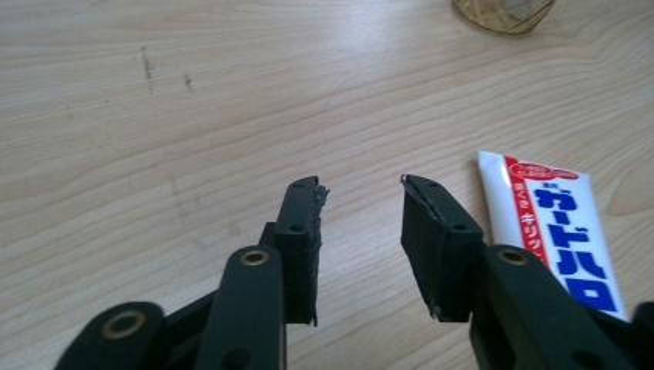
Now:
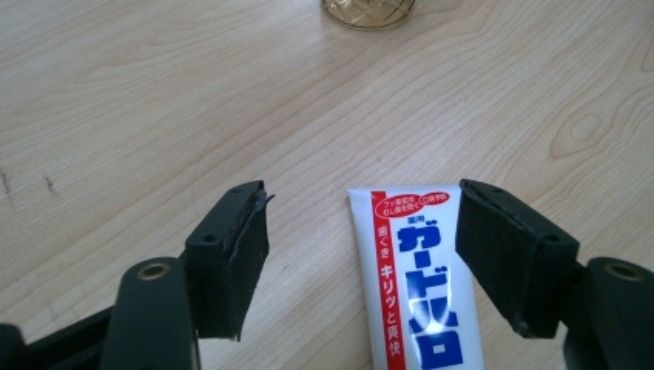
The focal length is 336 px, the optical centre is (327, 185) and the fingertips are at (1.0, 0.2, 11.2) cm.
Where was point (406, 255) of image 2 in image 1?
[544, 210]
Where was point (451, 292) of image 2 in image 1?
[595, 250]
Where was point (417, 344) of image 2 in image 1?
[566, 284]
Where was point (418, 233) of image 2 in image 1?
[554, 197]
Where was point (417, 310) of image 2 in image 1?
[562, 257]
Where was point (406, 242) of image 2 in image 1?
[543, 201]
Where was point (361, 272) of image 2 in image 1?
[491, 215]
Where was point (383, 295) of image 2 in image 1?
[525, 237]
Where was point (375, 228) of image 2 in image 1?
[511, 183]
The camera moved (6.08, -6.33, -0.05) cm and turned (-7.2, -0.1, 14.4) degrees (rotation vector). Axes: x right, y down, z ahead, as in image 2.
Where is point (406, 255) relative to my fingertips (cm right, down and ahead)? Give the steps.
Match in image 1: (544, 210)
Lens distortion: small
With the camera's turn undone = (544, 210) rotated by (7.2, 0.1, -14.4) degrees = (541, 113)
Parallax in y = 113 - 255 = -142 px
Pixels from centre = 113 - 185 = -72 px
Depth = (focal length × move down - pixels from centre × move ahead) / parallax = (336 × (-6.33) - (-72) × (-0.05)) / (-142) = (-2126.88 - 3.6) / (-142) = -2130.48 / (-142) = 15.0 cm
Right of the camera = (x - centre x) × depth / focal length = (406 - 327) × 15.0 / 336 = 3.5 cm
Down from the camera = (y - centre y) × depth / focal length = (255 - 185) × 15.0 / 336 = 3.1 cm
From the fingertips = (right, down, depth) - fingertips = (3.5, 3.1, 15.0) - (1.0, 0.2, 11.2) = (2.5, 2.9, 3.8) cm
Is that point where the fingertips would close? no
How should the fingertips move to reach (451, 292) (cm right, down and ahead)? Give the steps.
Match in image 1: (595, 250)
Lens distortion: small
With the camera's turn undone = (595, 250) rotated by (7.2, 0.1, -14.4) degrees = (597, 139)
Parallax in y = 139 - 292 = -153 px
Pixels from centre = 139 - 185 = -46 px
Depth = (focal length × move down - pixels from centre × move ahead) / parallax = (336 × (-6.33) - (-46) × (-0.05)) / (-153) = (-2126.88 - 2.3) / (-153) = -2129.18 / (-153) = 13.9 cm
Right of the camera = (x - centre x) × depth / focal length = (451 - 327) × 13.9 / 336 = 5.1 cm
Down from the camera = (y - centre y) × depth / focal length = (292 - 185) × 13.9 / 336 = 4.4 cm
From the fingertips = (right, down, depth) - fingertips = (5.1, 4.4, 13.9) - (1.0, 0.2, 11.2) = (4.1, 4.2, 2.7) cm
Is that point where the fingertips would close? no
